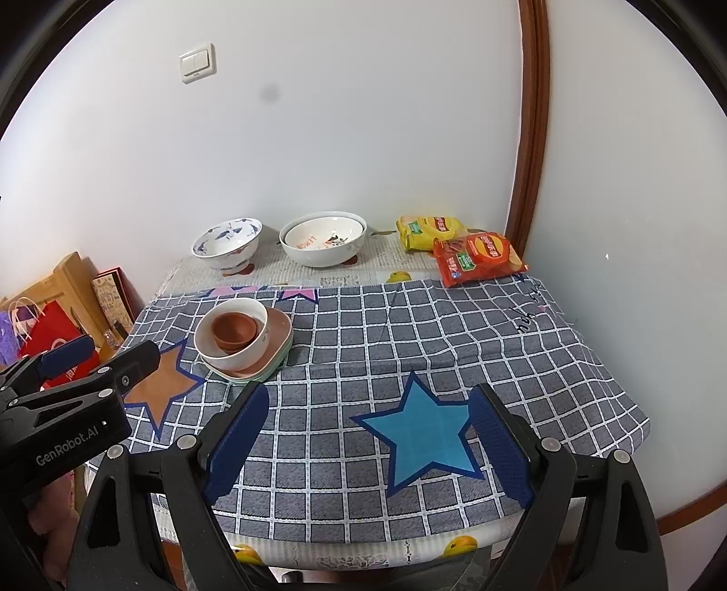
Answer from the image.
Checking: how far is pixel 227,115 from my camera right now (centimeters)? Leave out the unit.
48.2

camera to pixel 430,78 distance pls
(Unit: centimeters) Leave out the unit.
47.7

Camera distance of pixel 391,159 (centimeters)? Leave out the unit.
61.1

what depth is pixel 186,112 at
(Unit: centimeters) Leave out the unit.
44.6

Along the viewing direction, how far away is pixel 236,219 (centimeters)? Leave out the unit.
64.7

